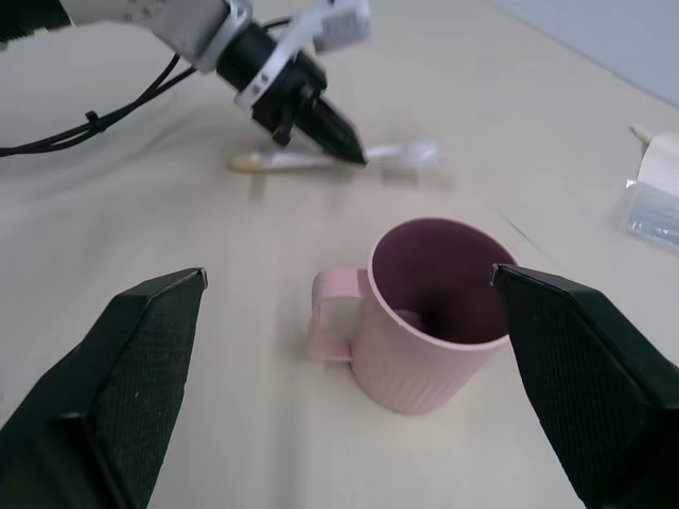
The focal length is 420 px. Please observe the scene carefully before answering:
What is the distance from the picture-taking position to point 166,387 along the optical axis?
0.077 metres

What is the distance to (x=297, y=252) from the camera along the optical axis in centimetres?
33.5

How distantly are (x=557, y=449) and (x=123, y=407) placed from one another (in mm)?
74

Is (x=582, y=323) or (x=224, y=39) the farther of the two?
(x=224, y=39)

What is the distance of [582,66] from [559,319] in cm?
70.5

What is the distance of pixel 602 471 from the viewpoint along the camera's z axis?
6.4cm

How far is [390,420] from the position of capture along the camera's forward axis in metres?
0.254

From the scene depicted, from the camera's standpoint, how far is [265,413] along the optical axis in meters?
0.252

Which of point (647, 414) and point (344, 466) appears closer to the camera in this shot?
point (647, 414)

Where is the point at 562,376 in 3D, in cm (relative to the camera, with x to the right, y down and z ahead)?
(4.1, 2.2, 7.4)

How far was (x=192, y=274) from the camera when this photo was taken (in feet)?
0.316

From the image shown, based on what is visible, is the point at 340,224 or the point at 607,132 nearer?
the point at 340,224

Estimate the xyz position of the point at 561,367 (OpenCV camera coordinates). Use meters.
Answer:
(0.041, 0.020, 0.074)

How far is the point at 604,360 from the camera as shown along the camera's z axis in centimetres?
6.3

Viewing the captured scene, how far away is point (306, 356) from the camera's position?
0.904 feet

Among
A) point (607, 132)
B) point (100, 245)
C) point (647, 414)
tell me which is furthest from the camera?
point (607, 132)

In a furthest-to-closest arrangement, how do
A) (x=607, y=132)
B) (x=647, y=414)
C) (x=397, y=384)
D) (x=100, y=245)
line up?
1. (x=607, y=132)
2. (x=100, y=245)
3. (x=397, y=384)
4. (x=647, y=414)

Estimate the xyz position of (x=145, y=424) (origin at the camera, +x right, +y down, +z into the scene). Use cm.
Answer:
(-3.1, 2.8, 6.8)

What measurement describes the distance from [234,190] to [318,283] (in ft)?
0.633

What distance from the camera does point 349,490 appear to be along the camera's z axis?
228mm

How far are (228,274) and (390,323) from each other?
6.51 inches

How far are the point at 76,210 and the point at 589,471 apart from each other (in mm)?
380

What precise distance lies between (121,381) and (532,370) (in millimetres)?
76
